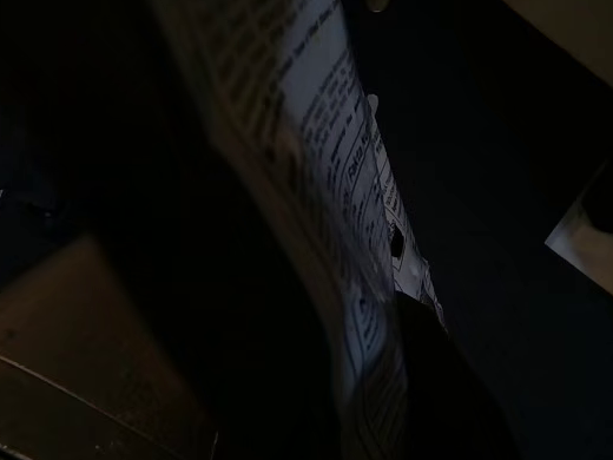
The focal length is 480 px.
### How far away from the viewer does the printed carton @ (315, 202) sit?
The depth is 6 centimetres.

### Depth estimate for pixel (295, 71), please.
Roughly 6 centimetres from the viewpoint.

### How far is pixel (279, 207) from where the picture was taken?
Roughly 5 centimetres.

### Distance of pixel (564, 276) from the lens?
It's 62 centimetres away.

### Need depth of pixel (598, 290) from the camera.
62 centimetres.

